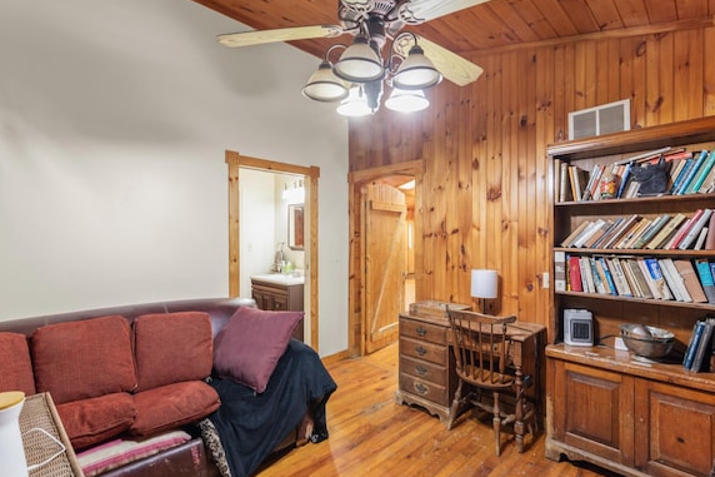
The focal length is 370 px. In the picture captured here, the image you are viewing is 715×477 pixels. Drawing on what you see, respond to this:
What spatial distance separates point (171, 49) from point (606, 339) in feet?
12.6

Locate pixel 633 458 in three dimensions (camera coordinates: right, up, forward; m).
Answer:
(1.51, -1.20, 1.95)

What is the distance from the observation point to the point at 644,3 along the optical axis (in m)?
2.07

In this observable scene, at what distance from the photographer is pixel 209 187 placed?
3229mm

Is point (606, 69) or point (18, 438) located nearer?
point (18, 438)

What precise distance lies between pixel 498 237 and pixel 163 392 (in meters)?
2.56

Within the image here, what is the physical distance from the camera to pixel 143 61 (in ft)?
9.52

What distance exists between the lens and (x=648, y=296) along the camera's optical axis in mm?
2088

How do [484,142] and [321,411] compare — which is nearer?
[321,411]

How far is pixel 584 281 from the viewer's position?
2.32 m

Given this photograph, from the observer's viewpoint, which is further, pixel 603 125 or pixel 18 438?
pixel 603 125

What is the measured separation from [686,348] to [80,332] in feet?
11.5

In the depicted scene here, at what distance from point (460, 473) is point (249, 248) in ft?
12.9

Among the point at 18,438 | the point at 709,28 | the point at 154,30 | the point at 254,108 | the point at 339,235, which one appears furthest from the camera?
the point at 339,235

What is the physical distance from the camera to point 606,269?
2.24m

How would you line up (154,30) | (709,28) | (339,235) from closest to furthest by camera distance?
1. (709,28)
2. (154,30)
3. (339,235)

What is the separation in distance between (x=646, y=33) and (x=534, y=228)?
53.9 inches

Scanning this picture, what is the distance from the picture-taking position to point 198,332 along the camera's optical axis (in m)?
2.52

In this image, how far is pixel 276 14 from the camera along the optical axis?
3086 millimetres

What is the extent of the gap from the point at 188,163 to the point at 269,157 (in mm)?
760

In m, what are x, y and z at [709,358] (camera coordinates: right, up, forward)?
(1.86, -0.63, 1.88)

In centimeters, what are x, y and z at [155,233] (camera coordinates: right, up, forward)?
(-155, 3, 295)

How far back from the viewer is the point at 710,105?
2084 millimetres
